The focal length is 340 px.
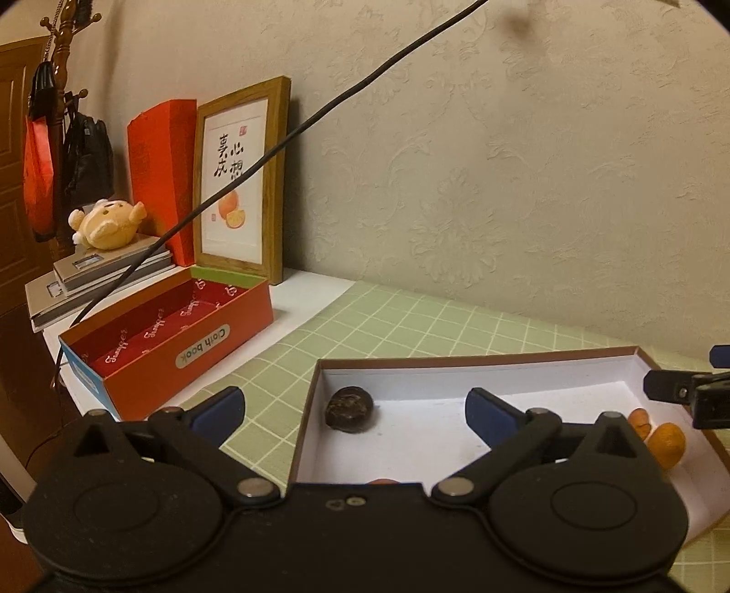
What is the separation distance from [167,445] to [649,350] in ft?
1.62

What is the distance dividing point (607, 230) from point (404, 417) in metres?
0.34

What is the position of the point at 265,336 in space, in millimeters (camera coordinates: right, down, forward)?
(-113, 33, 402)

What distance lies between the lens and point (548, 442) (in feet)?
0.26

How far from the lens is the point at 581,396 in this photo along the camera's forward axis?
271mm

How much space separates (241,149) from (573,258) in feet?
1.77

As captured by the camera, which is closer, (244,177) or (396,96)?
(244,177)

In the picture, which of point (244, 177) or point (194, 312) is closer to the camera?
point (244, 177)

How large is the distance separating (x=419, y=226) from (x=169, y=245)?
531 mm

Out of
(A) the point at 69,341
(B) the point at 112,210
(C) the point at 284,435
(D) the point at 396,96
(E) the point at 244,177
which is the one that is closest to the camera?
(C) the point at 284,435

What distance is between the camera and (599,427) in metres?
0.08

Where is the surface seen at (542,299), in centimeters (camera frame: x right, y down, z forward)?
(24.9, -1.3, 41.5)

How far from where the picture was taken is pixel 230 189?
0.29 metres

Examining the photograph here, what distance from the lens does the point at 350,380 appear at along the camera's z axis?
0.924 ft

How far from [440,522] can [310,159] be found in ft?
1.82

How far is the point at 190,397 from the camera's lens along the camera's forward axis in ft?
0.98

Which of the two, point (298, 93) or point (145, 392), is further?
point (298, 93)

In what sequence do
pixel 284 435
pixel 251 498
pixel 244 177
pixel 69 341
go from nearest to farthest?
1. pixel 251 498
2. pixel 284 435
3. pixel 244 177
4. pixel 69 341

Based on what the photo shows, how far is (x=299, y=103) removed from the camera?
48.4 cm

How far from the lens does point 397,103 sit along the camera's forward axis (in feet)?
1.35

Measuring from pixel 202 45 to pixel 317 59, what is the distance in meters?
0.36

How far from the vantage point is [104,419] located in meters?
0.08

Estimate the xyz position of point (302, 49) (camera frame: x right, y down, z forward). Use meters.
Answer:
(-0.093, -0.427, 0.437)
